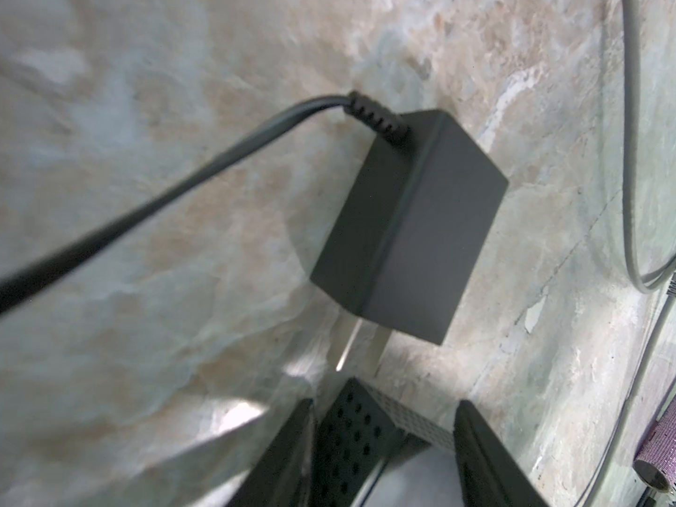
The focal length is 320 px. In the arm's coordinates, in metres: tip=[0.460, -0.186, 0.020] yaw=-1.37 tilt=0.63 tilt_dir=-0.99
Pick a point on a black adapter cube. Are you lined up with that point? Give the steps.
Black adapter cube: at (397, 259)
Going straight down, the gripper lands at: (382, 416)
Gap right in the picture: about -0.002 m
Gap up in the picture: about 0.048 m
Picture right, in the arm's axes = (cos(yaw), sin(yaw)) = (cos(-1.37), sin(-1.37)) = (0.199, -0.980)
Picture up, in the arm's axes = (-sin(yaw), cos(yaw)) = (0.980, 0.199)
Move = gap right * picture right + gap up * picture up = -0.002 * (0.199, -0.980) + 0.048 * (0.980, 0.199) = (0.047, 0.012) m
Goal = tip + move = (0.460, -0.186) + (0.047, 0.012) = (0.507, -0.174) m
Length of the move = sqrt(0.047^2 + 0.012^2) = 0.049 m
Lined up (within 0.02 m)? 0.049 >= 0.02, so no
